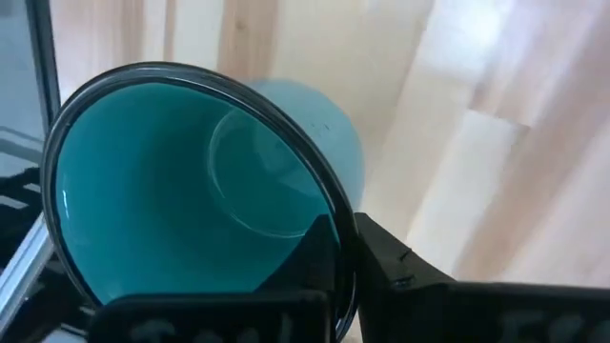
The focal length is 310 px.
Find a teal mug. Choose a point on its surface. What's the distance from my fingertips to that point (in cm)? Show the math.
Where the fingertips would meet: pixel (336, 226), depth: about 10.9 cm
Teal mug: pixel (200, 163), depth: about 17.4 cm
Forward = object depth - fingertip depth = 17.4 - 10.9 = 6.5 cm
Right of the fingertips: about -7.0 cm
Down from the fingertips: about -2.4 cm
Straight-line distance = sqrt(forward^2 + right^2 + down^2) = sqrt(6.5^2 + (-7.0)^2 + (-2.4)^2) = 9.8 cm
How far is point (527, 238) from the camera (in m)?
0.227
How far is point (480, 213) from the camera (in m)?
0.227
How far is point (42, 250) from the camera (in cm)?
30.6
